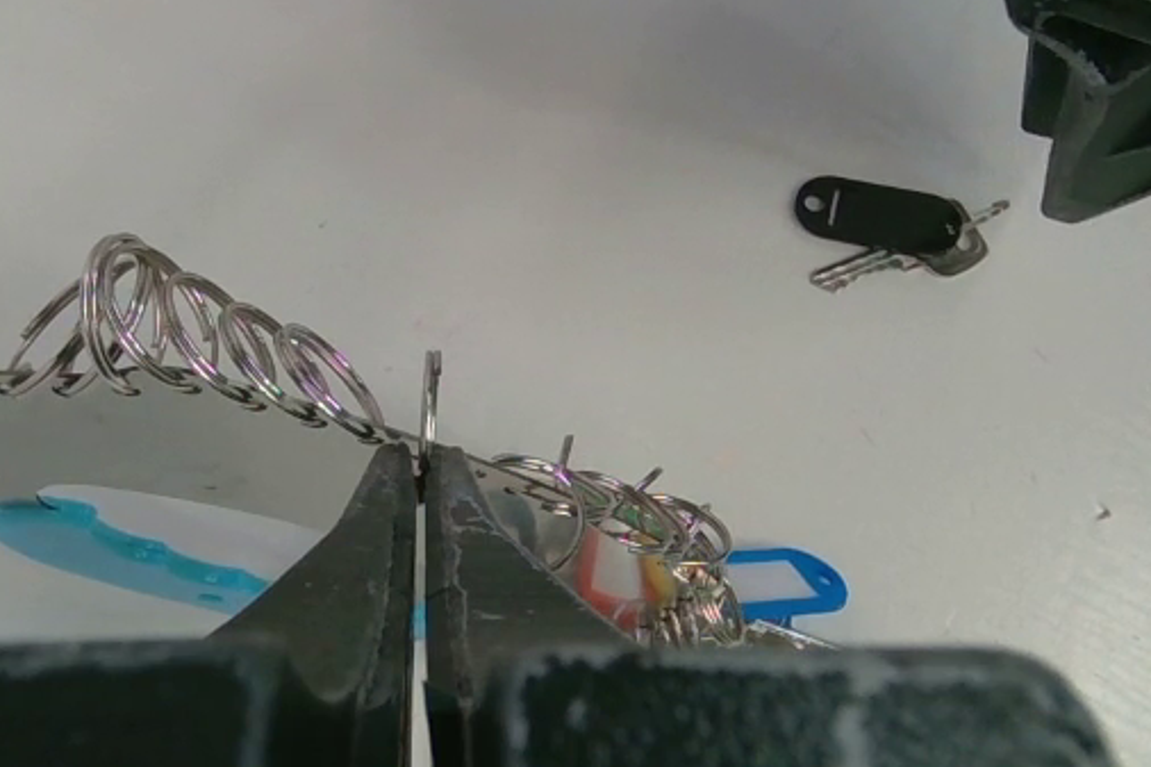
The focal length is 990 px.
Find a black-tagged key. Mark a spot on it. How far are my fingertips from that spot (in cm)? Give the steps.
Where the fingertips would meet: pixel (421, 468), depth ≈ 14.9 cm
Black-tagged key: pixel (851, 210), depth ≈ 29.8 cm
Forward = object depth - fingertip depth = 29.8 - 14.9 = 14.9 cm
Right of the fingertips ≈ 12.9 cm
Down from the fingertips ≈ -6.1 cm
Distance = sqrt(forward^2 + right^2 + down^2) = sqrt(14.9^2 + 12.9^2 + (-6.1)^2) = 20.6 cm
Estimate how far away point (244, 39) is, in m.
0.344
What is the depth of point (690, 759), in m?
0.032
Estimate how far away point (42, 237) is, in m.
0.320
